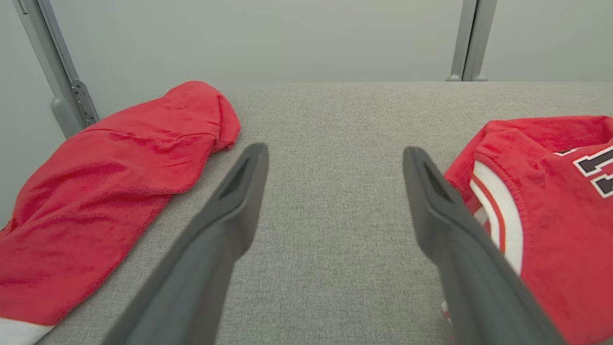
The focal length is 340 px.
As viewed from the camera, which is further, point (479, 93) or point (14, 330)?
point (479, 93)

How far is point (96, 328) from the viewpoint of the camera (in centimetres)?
21.3

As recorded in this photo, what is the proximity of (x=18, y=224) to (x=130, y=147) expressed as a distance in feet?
0.295

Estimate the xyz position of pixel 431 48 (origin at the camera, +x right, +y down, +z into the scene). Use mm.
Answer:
(304, -301, 777)

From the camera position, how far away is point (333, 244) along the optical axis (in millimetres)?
245

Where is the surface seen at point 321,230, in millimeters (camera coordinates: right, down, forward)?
(12, 42, 255)

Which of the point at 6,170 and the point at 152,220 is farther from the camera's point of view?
the point at 6,170

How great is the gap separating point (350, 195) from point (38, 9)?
910 millimetres

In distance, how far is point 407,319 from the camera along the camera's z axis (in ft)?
0.671

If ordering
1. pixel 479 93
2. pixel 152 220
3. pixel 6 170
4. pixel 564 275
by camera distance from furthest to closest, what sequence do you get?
pixel 6 170 > pixel 479 93 > pixel 152 220 > pixel 564 275

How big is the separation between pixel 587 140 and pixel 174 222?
1.078ft

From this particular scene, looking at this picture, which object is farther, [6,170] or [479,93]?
[6,170]

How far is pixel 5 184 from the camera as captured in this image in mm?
649

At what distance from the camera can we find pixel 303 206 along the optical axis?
273 millimetres

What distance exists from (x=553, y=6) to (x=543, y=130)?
0.670 meters

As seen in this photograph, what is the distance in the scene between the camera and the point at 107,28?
31.20 inches

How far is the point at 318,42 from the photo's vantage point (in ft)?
2.576

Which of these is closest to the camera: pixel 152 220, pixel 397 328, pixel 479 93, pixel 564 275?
pixel 564 275

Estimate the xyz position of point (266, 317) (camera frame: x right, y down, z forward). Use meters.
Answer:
(-0.024, 0.086, 0.211)

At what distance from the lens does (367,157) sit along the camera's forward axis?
0.318 meters

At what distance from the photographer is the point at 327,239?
249 millimetres

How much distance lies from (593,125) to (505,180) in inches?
4.88

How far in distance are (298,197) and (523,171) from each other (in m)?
0.163
